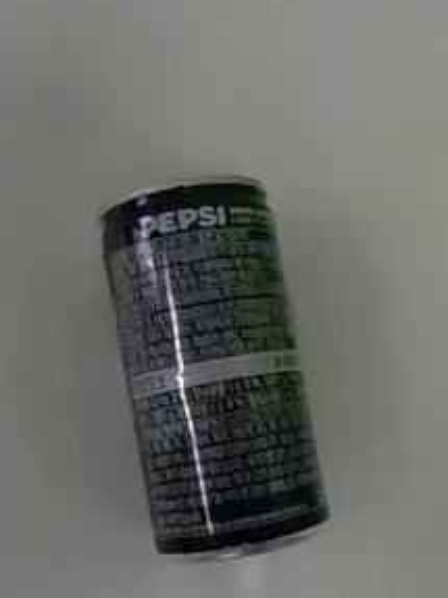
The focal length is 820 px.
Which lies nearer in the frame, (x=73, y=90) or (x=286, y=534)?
(x=286, y=534)

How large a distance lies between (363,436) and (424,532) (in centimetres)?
3.9

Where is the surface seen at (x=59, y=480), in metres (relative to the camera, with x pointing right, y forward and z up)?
(-0.051, 0.253, -0.056)

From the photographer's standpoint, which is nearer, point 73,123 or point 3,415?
point 3,415

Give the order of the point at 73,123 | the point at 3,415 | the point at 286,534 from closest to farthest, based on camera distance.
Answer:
the point at 286,534, the point at 3,415, the point at 73,123

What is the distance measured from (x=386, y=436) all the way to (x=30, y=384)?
0.120 m

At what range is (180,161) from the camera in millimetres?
292

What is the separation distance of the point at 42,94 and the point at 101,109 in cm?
2.0

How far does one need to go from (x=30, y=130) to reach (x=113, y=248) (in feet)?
0.233

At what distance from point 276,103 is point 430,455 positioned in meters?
0.138

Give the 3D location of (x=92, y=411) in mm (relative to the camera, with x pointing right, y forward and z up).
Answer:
(-41, 261, -36)

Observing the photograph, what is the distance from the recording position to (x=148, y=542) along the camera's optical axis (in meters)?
0.252

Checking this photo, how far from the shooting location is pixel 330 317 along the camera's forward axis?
0.939ft

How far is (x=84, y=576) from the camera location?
24.5 centimetres

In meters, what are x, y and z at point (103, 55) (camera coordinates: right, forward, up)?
(-0.041, 0.298, 0.083)

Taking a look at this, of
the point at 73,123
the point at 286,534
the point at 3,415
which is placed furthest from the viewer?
the point at 73,123

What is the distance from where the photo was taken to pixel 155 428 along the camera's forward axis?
0.226 metres

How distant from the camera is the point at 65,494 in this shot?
252 millimetres

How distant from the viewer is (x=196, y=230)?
0.228 metres

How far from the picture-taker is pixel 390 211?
303 mm

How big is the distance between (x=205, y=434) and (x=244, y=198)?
0.067 metres

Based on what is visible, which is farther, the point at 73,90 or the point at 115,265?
the point at 73,90

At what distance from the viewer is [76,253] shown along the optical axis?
0.903ft
